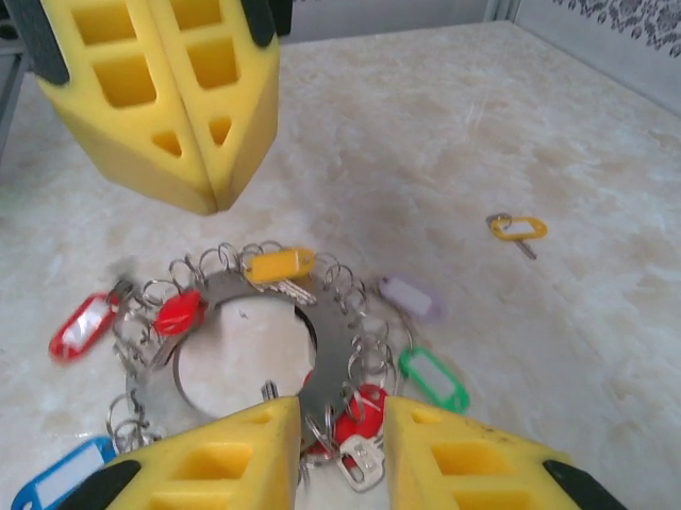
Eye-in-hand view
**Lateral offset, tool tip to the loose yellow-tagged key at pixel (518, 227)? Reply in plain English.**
Seen from the wrist camera, the loose yellow-tagged key at pixel (518, 227) is offset from the fingertips by 5.7 inches to the right.

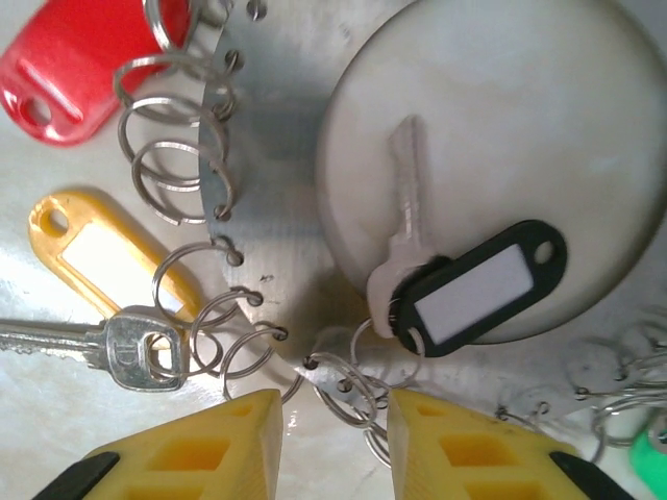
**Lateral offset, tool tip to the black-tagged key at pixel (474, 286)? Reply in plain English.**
Seen from the wrist camera, the black-tagged key at pixel (474, 286) is offset from the fingertips by 1.3 inches to the right.

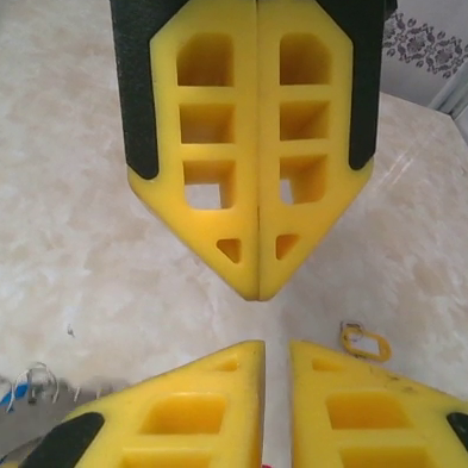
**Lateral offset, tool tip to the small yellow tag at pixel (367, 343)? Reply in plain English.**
Seen from the wrist camera, the small yellow tag at pixel (367, 343) is offset from the fingertips by 3.0 inches to the right.

